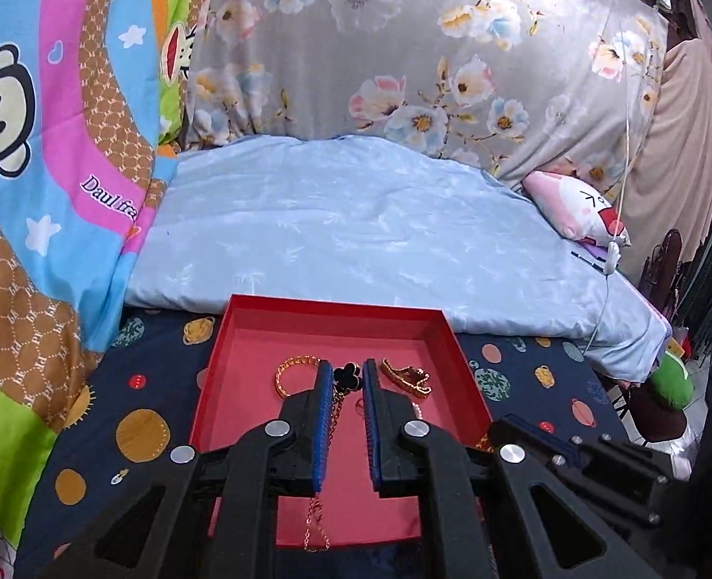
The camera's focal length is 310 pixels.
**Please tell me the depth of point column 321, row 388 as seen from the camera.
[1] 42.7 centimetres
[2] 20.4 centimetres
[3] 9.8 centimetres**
3

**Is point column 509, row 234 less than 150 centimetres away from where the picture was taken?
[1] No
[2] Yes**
2

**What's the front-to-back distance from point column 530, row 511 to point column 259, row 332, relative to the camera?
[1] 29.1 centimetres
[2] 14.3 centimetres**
1

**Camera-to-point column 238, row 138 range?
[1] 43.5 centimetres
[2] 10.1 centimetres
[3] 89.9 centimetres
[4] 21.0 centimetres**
3

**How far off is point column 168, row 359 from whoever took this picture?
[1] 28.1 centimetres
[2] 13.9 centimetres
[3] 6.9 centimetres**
1

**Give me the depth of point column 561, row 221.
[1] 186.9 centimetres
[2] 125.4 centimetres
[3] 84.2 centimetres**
3

